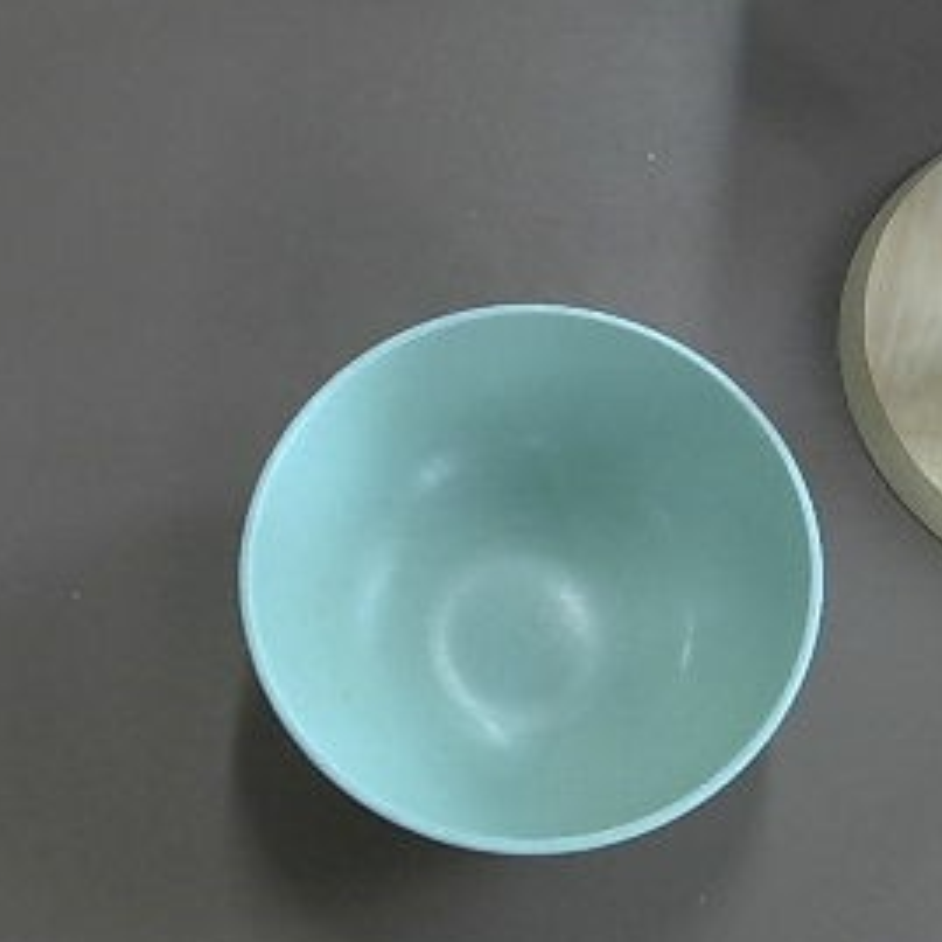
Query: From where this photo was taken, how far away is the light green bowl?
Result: Depth: 418 mm.
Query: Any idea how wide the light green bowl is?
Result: About 132 mm, judging by the image.
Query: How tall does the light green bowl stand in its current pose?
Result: Its top is 55 mm up.
